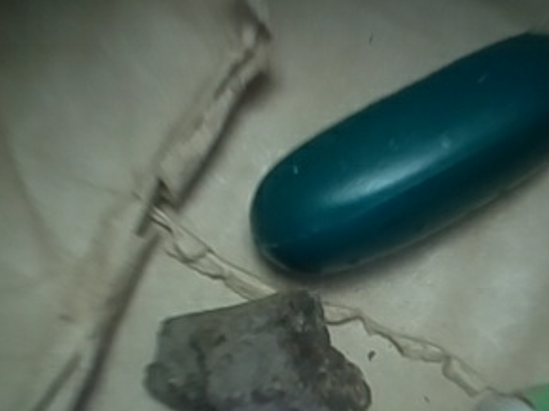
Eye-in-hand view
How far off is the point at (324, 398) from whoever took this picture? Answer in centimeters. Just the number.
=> 9
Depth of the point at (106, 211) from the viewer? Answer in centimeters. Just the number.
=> 12
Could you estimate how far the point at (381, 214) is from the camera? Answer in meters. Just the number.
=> 0.11
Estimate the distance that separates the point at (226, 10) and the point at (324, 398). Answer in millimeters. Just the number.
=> 79
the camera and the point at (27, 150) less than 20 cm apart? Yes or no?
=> Yes
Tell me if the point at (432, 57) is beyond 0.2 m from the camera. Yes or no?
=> No
